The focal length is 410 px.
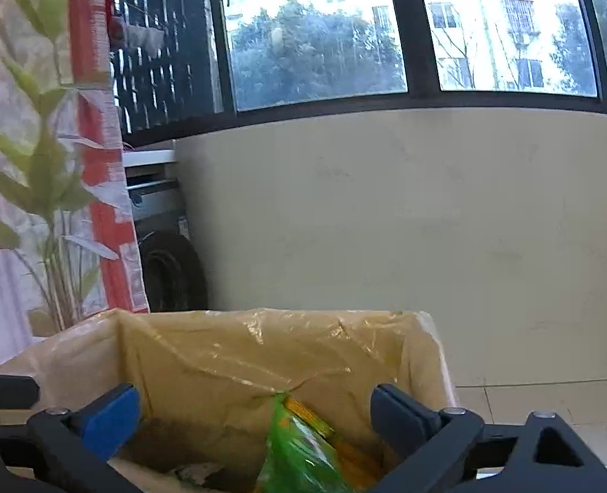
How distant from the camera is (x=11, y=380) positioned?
0.166 metres

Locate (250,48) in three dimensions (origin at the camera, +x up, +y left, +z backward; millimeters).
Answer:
(779, 184, -1471)

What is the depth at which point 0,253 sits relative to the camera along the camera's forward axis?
1.681ft

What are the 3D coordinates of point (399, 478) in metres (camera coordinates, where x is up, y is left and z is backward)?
(-0.040, -0.018, -0.062)

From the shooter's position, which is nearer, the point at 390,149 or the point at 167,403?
the point at 167,403

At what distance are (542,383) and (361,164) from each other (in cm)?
103.7

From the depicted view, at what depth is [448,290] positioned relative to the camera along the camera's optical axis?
1321mm

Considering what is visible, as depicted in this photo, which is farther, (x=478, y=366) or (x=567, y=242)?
(x=478, y=366)

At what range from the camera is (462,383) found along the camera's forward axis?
4.493 ft

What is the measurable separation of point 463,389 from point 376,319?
4.155ft

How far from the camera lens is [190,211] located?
1479 mm

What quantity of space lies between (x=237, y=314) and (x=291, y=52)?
4.446 ft

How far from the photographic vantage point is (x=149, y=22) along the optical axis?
1.562 metres

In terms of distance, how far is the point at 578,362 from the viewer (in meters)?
1.240

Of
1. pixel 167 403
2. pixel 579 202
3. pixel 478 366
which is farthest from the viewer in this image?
pixel 478 366

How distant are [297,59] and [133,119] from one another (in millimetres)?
772

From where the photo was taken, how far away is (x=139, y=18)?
1571 mm

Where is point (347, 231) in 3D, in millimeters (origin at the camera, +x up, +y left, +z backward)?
(50, -148, -1364)

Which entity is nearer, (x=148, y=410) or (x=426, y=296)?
(x=148, y=410)

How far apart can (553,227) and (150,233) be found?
1.318 meters

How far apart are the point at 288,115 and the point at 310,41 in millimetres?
311

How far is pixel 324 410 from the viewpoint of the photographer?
0.314 meters

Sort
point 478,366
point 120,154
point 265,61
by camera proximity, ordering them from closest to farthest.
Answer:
point 120,154 < point 478,366 < point 265,61
